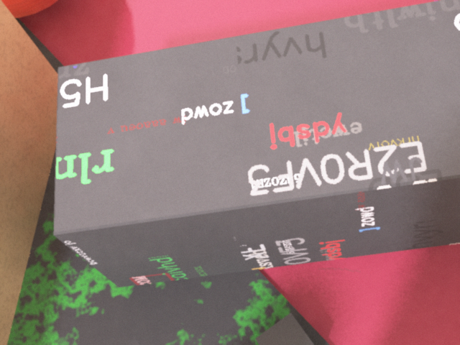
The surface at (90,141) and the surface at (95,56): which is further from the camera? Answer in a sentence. The surface at (95,56), it's more distant.
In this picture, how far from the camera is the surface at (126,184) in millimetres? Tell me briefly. Looks like 265 mm.
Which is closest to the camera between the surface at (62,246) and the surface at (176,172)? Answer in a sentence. The surface at (176,172) is closest.
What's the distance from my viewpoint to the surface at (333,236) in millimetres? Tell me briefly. Roughly 287 mm from the viewpoint.
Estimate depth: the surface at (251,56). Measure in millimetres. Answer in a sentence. Its depth is about 277 mm.
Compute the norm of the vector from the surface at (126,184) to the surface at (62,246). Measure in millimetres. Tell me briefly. 92 mm or so.
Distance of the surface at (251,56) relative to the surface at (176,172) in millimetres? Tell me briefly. Close to 53 mm.
